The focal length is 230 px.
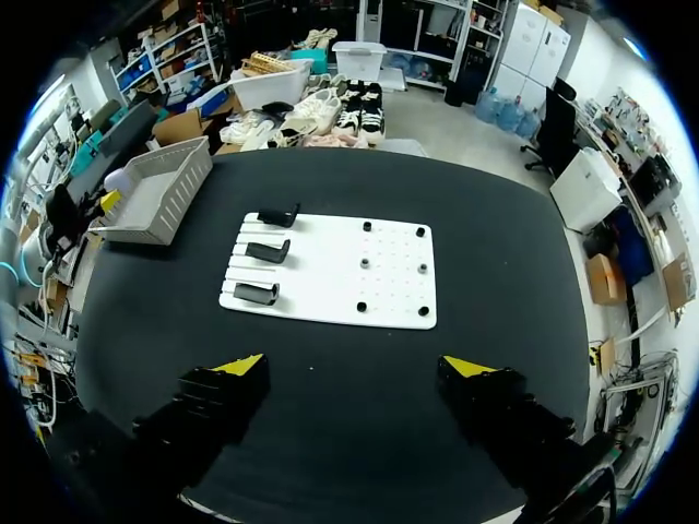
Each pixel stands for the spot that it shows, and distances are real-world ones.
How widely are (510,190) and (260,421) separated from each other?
631mm

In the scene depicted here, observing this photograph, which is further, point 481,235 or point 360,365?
point 481,235

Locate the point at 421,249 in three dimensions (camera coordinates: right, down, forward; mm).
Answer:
(97, -36, 325)

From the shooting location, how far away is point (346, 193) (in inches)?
14.77

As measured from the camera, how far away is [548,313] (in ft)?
0.973

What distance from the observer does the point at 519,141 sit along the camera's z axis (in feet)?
6.219

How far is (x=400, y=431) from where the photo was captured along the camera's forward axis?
0.235 m

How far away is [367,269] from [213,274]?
0.236 m

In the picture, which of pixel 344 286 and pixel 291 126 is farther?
pixel 291 126

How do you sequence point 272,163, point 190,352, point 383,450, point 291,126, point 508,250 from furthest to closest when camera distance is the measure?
point 291,126
point 272,163
point 508,250
point 190,352
point 383,450

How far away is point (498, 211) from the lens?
37.9cm

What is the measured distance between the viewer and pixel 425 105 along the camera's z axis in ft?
6.590

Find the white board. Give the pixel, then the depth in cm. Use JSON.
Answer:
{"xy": [328, 295], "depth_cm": 29.6}

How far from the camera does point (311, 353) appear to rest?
0.896 ft

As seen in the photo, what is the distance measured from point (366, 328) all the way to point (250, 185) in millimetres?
334

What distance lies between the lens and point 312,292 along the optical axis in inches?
11.68

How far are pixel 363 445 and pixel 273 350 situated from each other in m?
0.167

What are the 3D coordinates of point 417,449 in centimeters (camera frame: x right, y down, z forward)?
(8.1, 22.4, 22.4)
